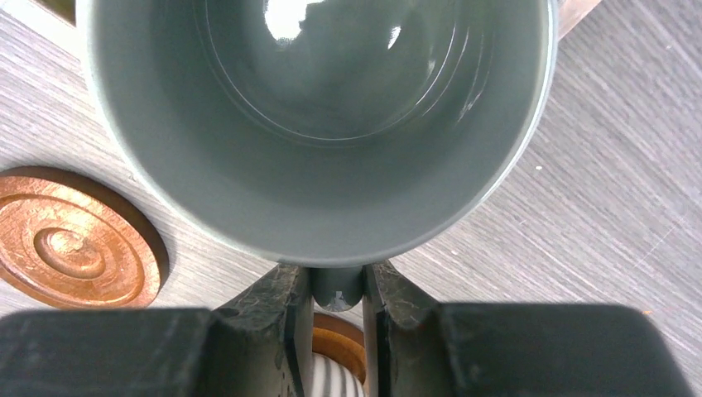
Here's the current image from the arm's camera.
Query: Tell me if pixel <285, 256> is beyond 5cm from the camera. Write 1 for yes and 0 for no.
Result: 1
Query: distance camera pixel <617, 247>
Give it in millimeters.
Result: 197mm from the camera.
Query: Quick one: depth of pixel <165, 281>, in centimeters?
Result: Approximately 22.6cm.
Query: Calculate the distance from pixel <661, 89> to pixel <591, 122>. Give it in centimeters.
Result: About 2.8cm.
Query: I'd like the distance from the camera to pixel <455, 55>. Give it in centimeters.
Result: 12.7cm or so.
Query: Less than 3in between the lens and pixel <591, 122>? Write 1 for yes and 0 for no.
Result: 0
